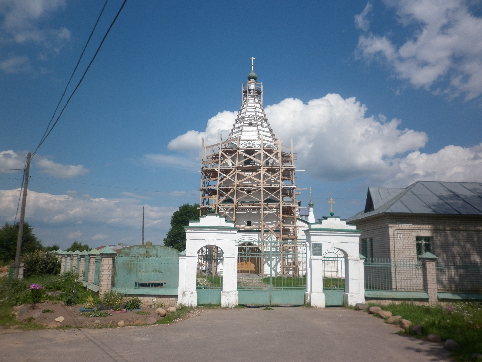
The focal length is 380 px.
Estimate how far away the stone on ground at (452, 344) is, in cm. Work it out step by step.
Edge pixels: (443, 345), (459, 345)
True size ≈ 29.4 cm
Apparent size = 459 - 443 = 16 px
Distance from the camera = focal length × true size / apparent size = 380 × 29.4 / 16 = 698.2 cm
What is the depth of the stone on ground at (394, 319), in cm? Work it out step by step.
Edge pixels: (386, 321), (402, 317)
True size ≈ 41.7 cm
Apparent size = √((402 - 386)² + (321 - 317)²) = 16 px
Distance from the camera = focal length × true size / apparent size = 380 × 41.7 / 16 = 990.4 cm
